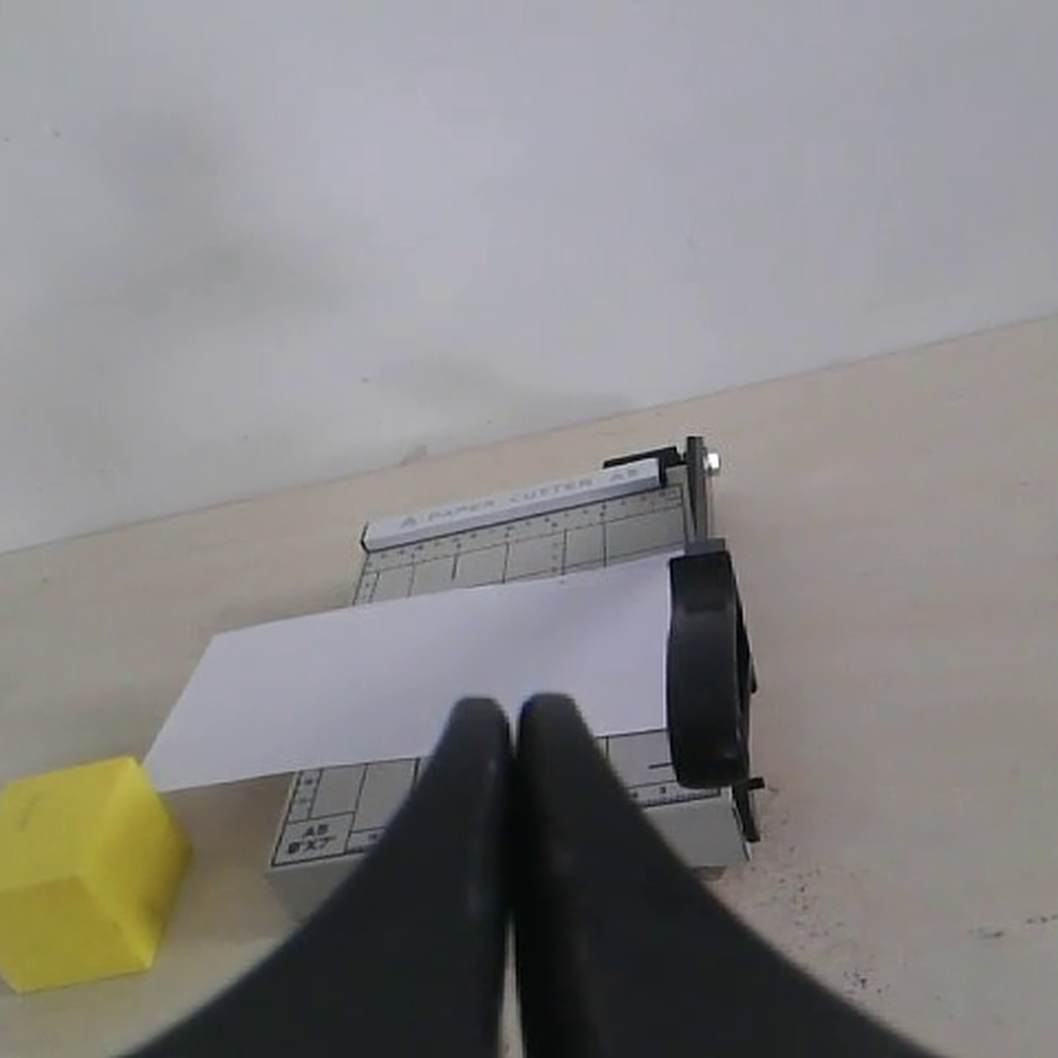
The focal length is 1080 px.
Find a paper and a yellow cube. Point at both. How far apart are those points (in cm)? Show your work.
Paper: at (353, 684), depth ≈ 49.6 cm
Yellow cube: at (65, 887), depth ≈ 41.5 cm
Offset in the image plane ≈ 11.4 cm
Depth offset = 49.6 - 41.5 = 8.1 cm
Distance = √(offset in the image plane² + depth offset²) = √(11.4² + 8.1²) = 14.0 cm
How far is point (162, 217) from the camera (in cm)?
66.5
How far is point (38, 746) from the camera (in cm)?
60.0
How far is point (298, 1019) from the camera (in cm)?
6.2
